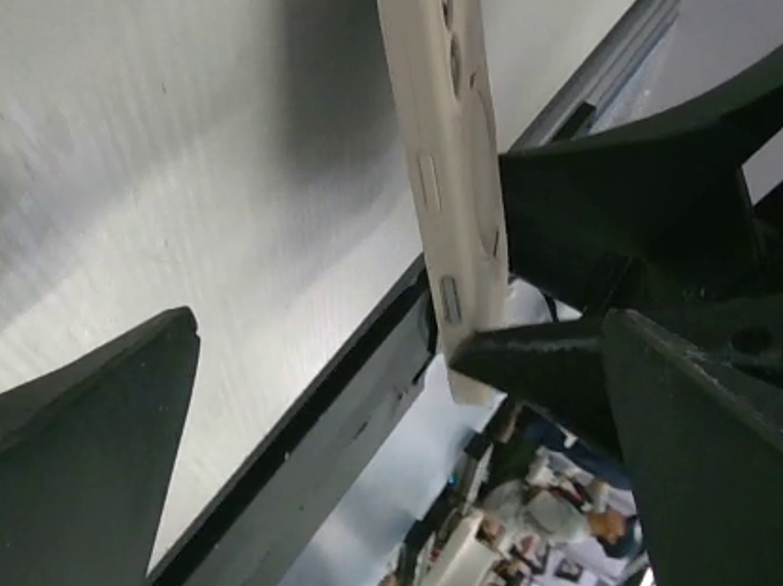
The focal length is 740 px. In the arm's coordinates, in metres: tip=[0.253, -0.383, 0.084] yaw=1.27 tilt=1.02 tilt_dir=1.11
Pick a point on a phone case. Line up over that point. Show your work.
Phone case: pixel (429, 4)
Spot straight below the gripper: (155, 182)
Gap right in the picture ~ 0.058 m
Gap up in the picture ~ 0.025 m
Picture right, in the arm's axes = (cos(yaw), sin(yaw)) = (cos(1.27), sin(1.27)) = (0.296, 0.955)
Picture up, in the arm's axes = (-sin(yaw), cos(yaw)) = (-0.955, 0.296)
Move = gap right * picture right + gap up * picture up = 0.058 * (0.296, 0.955) + 0.025 * (-0.955, 0.296) = (-0.007, 0.063) m
Goal = tip + move = (0.253, -0.383) + (-0.007, 0.063) = (0.246, -0.320) m
Distance to move = sqrt((-0.007)**2 + 0.063**2) = 0.063 m
Already lined up (within 0.02 m)? 0.063 >= 0.02, so no
